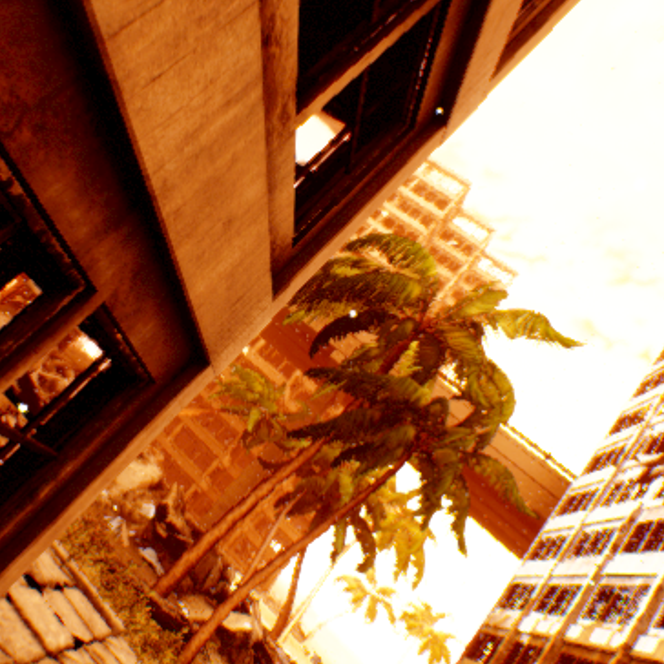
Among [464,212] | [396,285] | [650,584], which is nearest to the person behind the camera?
[396,285]

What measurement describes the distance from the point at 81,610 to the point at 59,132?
7734mm

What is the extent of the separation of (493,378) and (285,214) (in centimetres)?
1451

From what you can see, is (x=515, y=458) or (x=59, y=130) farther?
(x=515, y=458)

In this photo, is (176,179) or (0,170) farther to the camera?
(176,179)

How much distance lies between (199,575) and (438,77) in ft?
59.8

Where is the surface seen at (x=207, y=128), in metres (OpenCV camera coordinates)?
(-0.51, -0.83, 2.25)

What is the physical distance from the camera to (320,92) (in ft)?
10.4

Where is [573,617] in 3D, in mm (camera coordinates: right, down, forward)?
(8896, 10626, 26188)

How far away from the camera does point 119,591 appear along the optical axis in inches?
384

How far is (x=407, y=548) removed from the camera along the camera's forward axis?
145 feet

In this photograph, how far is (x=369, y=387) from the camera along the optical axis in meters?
13.5

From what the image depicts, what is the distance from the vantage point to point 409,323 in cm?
1564

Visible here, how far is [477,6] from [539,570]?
33.3 meters

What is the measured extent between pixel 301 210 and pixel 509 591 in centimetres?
3539

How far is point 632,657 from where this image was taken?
21.1 meters

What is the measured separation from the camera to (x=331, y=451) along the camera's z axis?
111 feet

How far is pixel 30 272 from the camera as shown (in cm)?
451

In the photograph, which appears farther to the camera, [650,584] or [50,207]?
[650,584]

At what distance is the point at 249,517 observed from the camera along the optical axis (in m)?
60.0

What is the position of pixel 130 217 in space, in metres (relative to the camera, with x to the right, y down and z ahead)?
(-0.90, -0.51, 2.45)

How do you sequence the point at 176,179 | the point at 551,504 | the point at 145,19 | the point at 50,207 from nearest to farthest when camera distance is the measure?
the point at 145,19, the point at 50,207, the point at 176,179, the point at 551,504

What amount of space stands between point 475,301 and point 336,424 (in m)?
6.27
